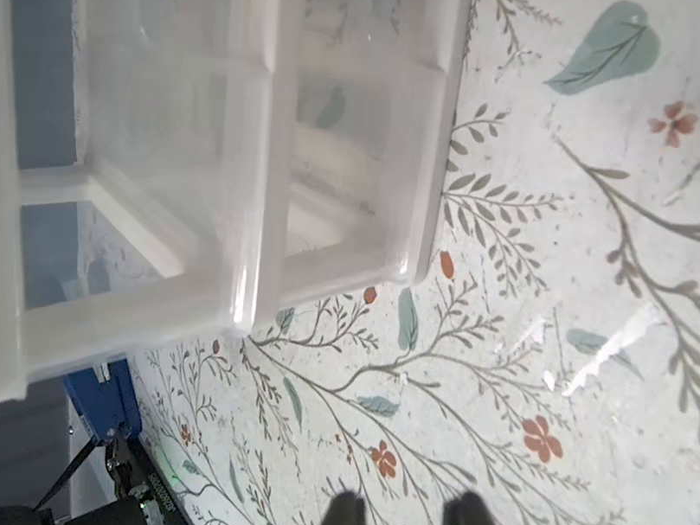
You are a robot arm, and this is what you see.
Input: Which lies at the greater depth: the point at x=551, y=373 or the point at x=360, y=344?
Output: point at x=360, y=344
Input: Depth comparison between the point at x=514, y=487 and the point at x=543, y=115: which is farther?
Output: point at x=514, y=487
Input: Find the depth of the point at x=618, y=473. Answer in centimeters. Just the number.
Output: 17
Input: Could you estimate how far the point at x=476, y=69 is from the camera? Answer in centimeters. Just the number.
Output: 19
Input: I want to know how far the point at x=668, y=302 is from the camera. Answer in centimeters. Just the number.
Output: 15
